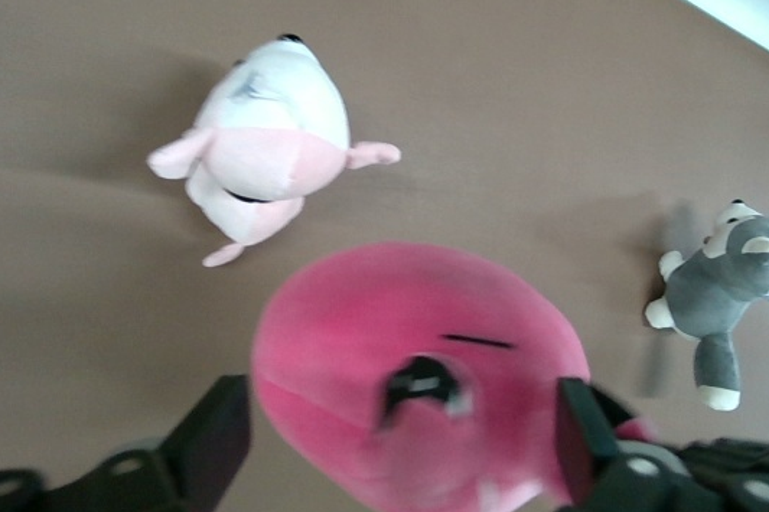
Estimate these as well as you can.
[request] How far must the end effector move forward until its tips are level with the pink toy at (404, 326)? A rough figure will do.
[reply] 1 centimeter
